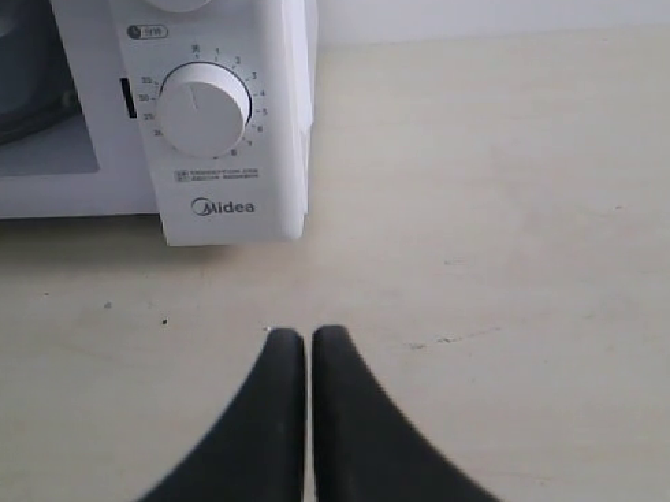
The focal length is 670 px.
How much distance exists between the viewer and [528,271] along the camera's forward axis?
39.1 centimetres

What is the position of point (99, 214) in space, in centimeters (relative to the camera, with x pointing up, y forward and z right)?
(2.3, 42.2, -14.9)

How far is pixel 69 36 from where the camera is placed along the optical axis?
32.2cm

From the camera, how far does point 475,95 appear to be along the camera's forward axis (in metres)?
0.559

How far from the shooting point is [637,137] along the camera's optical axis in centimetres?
49.6

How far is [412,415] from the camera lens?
1.048 feet

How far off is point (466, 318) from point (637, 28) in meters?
0.429

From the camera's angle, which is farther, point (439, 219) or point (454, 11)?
point (454, 11)

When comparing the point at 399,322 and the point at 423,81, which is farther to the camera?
the point at 423,81

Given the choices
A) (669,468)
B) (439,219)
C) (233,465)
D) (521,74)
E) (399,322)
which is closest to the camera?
(233,465)

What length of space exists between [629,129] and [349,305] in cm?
27.4

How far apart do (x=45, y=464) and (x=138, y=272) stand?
0.127 m

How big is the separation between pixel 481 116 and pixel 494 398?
272 mm

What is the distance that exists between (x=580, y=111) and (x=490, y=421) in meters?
0.309

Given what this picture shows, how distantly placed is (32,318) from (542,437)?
272mm

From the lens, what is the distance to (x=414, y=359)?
0.344 m

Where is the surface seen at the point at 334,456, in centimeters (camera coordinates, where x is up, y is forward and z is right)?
(-2.5, 8.5, 0.0)

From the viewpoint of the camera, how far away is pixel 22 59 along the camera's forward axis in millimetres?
428

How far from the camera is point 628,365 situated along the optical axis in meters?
0.337

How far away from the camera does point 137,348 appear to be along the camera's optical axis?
1.173 feet

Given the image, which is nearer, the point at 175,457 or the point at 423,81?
the point at 175,457

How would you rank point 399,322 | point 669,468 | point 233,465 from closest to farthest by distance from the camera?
point 233,465 < point 669,468 < point 399,322

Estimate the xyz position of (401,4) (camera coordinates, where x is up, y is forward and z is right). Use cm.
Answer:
(23.2, 62.2, 6.3)
